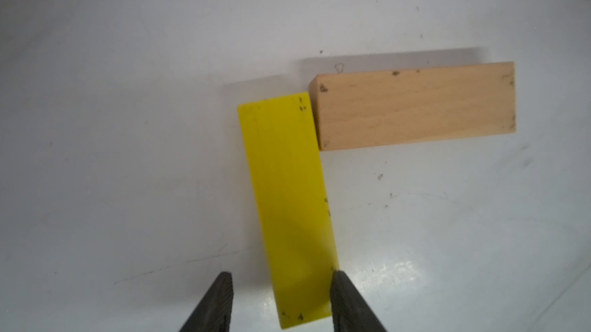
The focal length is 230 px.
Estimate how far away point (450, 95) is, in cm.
9.7
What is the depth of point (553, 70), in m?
0.115
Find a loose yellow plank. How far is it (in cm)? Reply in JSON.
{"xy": [289, 204], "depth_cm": 9.3}
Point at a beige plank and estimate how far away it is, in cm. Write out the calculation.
Position in the image: (416, 105)
Edges: (313, 113), (515, 98)
Span in the image = √((515 - 313)² + (113 - 98)²) = 203 px
Physical span ≈ 8.8 cm
Distance = focal length · physical span / span in the image = 230 · 8.8 / 203 = 10.0 cm
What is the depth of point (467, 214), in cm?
11.5
